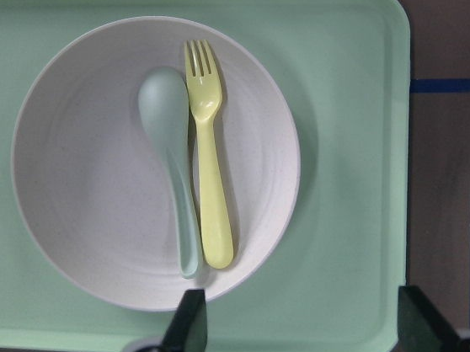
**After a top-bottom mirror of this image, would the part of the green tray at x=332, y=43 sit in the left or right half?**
right

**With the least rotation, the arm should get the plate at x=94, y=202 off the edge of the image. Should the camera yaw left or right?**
right

